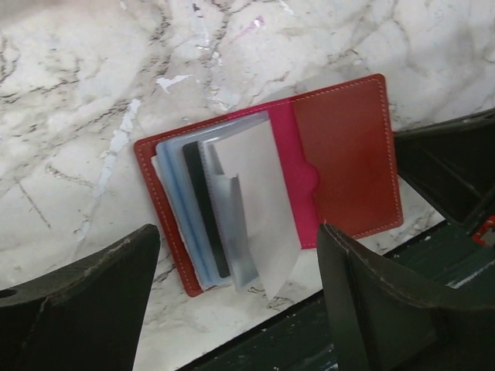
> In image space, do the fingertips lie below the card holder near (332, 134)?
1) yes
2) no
1)
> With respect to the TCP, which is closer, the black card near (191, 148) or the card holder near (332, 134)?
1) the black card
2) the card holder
1)
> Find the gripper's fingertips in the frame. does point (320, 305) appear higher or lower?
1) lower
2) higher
1)
